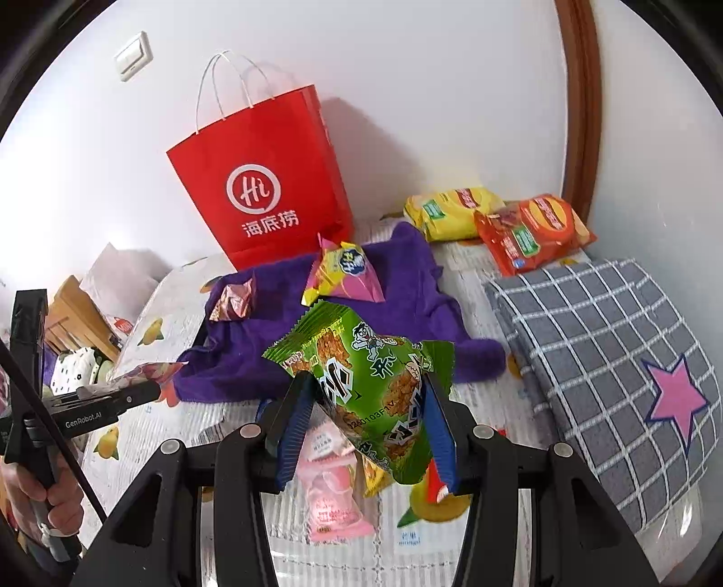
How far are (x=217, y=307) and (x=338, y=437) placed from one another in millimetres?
258

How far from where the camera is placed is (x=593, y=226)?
434 millimetres

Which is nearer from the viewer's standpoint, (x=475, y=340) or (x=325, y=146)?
(x=475, y=340)

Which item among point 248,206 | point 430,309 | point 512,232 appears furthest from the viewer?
point 248,206

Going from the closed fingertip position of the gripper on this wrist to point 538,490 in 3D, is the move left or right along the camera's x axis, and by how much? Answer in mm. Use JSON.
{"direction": "right", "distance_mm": 48}

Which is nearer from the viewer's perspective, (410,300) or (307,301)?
(410,300)

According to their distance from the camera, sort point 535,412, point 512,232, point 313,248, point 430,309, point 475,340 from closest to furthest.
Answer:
point 535,412 < point 475,340 < point 430,309 < point 512,232 < point 313,248

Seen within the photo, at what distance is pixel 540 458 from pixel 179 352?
18.55 inches

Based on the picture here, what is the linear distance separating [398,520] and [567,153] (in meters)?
0.664

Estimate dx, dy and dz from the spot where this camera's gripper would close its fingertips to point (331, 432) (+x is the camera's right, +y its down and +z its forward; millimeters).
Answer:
(-34, 76, 103)

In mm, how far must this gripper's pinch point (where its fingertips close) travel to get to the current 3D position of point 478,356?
158

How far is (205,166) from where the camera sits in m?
0.315

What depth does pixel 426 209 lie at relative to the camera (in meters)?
0.403

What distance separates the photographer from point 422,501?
188 mm

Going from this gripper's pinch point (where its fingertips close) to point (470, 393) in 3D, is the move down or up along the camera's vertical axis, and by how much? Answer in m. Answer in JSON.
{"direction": "down", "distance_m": 0.047}

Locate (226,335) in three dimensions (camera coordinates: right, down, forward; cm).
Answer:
(-20.3, 4.0, 36.3)

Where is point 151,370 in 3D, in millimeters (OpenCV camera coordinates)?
(-200, 58, 196)

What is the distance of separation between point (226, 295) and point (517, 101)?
1.922ft

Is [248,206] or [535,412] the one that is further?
[248,206]

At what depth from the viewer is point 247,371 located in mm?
316

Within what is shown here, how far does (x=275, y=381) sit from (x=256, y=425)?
204 millimetres

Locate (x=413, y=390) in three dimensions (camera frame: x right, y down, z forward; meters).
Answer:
(0.017, 0.031, 0.101)

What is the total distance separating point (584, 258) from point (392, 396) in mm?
438

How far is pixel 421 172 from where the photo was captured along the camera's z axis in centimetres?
46.6

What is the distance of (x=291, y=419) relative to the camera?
0.262 feet

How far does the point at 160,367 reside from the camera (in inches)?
8.02

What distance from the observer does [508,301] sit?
0.905 ft
